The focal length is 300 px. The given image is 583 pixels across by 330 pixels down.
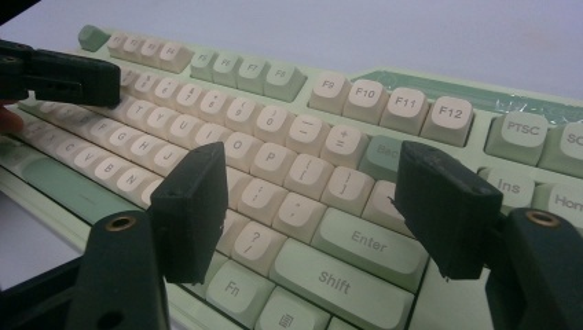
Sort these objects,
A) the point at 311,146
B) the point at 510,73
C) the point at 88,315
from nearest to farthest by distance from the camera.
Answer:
1. the point at 88,315
2. the point at 311,146
3. the point at 510,73

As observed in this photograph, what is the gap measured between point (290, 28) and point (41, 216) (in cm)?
21.7

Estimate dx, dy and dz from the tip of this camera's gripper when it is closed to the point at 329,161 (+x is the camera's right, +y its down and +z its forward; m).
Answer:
(0.008, -0.008, 0.022)

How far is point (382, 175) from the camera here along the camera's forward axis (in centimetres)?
12.4

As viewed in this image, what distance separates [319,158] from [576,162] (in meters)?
0.094

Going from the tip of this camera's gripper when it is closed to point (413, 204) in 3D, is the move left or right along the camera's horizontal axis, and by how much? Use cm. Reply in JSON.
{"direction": "right", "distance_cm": 2.7}

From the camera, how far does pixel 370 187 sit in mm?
121

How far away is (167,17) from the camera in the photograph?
30.7 cm

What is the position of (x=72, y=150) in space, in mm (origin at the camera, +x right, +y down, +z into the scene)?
(-125, -8, 170)

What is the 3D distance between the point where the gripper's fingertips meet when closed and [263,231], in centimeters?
3.0

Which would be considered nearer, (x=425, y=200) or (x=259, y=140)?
(x=425, y=200)

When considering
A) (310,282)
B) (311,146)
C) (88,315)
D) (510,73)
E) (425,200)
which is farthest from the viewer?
(510,73)

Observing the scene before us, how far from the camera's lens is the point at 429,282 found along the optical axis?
0.102m

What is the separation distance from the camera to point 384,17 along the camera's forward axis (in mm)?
236

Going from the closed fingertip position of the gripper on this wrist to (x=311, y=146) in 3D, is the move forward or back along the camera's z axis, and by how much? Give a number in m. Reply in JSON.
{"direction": "forward", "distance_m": 0.024}

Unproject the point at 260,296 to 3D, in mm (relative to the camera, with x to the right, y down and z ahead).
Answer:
(-11, 48, 108)

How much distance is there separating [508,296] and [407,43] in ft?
0.635

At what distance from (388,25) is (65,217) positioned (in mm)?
246

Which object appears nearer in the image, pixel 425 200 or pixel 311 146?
pixel 425 200

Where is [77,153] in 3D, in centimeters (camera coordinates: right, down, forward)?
(-12.1, -0.7, 16.8)

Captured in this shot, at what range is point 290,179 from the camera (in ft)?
0.432

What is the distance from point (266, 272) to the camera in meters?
0.114

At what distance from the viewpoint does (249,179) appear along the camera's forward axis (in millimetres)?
138

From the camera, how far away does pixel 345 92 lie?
0.146m

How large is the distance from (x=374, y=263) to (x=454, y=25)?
7.71 inches

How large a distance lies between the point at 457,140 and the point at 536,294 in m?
0.085

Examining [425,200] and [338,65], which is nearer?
[425,200]
